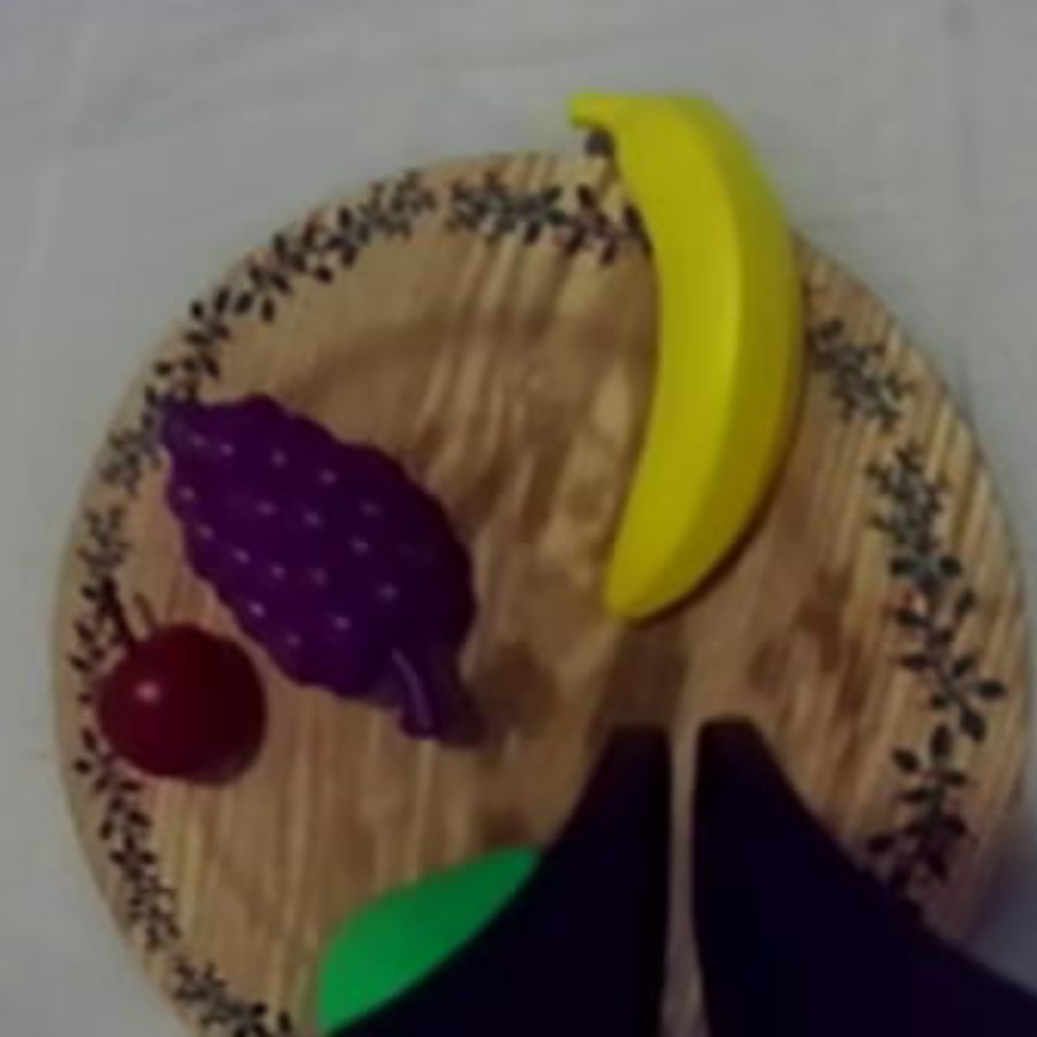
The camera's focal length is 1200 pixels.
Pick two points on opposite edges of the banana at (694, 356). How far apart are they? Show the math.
True span ≈ 13.8 cm
Edges: (675, 96), (711, 570)
Span in the image = √((711 − 675)² + (570 − 96)²) = 475 px
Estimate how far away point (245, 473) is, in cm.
34.8
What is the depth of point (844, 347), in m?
0.341
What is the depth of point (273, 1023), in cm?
37.0
